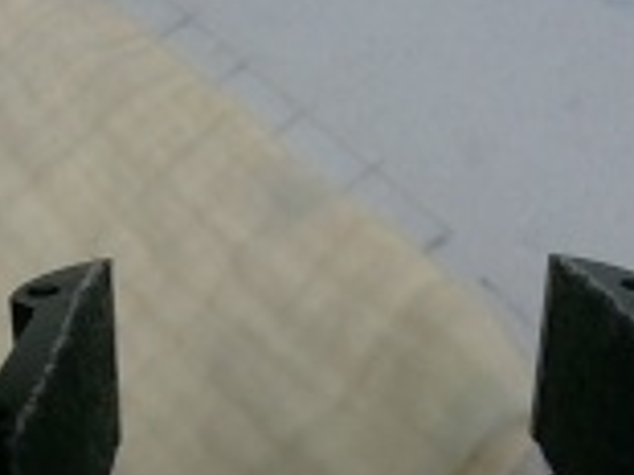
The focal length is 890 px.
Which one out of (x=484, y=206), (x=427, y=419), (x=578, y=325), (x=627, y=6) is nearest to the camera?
(x=578, y=325)

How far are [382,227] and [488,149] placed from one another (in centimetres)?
2.5

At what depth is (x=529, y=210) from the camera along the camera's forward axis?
158 millimetres

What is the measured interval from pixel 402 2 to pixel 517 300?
0.074 m

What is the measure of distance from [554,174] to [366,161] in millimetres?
33

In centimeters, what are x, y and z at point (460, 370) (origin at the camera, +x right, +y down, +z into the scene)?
(2.2, 2.1, 14.2)

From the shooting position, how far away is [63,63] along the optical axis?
0.190 metres

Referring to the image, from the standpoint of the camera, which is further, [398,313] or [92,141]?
[92,141]

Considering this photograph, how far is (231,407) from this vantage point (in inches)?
5.55

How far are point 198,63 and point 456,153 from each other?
0.057 m

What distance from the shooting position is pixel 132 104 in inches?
7.11

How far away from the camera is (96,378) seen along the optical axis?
0.098m

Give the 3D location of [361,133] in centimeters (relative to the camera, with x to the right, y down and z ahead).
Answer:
(0.8, -1.9, 17.1)

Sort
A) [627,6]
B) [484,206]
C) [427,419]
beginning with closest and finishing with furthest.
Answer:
[427,419] → [484,206] → [627,6]

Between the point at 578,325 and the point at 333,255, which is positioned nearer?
the point at 578,325

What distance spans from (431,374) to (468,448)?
0.044 feet

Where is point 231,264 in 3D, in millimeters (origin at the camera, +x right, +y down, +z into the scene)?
(-15, 5, 157)

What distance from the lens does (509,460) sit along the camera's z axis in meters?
0.133

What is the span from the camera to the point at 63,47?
0.192m

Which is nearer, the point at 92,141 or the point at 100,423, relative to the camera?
the point at 100,423

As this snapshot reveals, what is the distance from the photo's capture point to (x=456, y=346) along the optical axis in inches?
5.68

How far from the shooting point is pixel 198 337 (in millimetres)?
149
